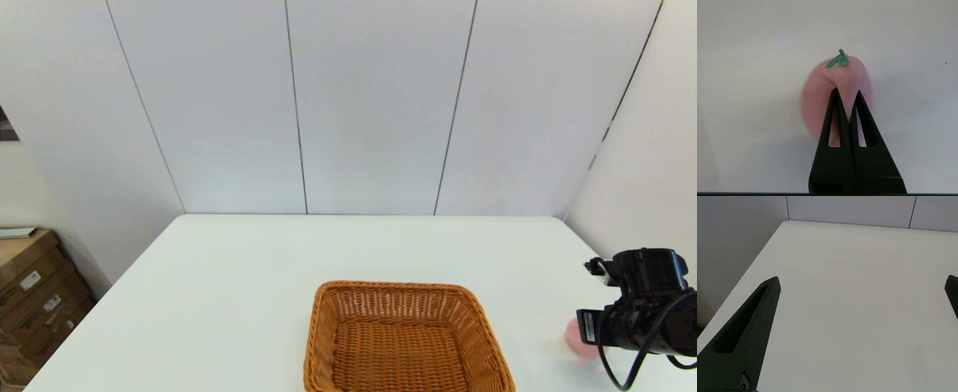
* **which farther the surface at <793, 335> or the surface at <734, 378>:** The surface at <793, 335>
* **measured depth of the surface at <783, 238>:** 60 cm
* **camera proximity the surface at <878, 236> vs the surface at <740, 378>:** The surface at <740, 378>
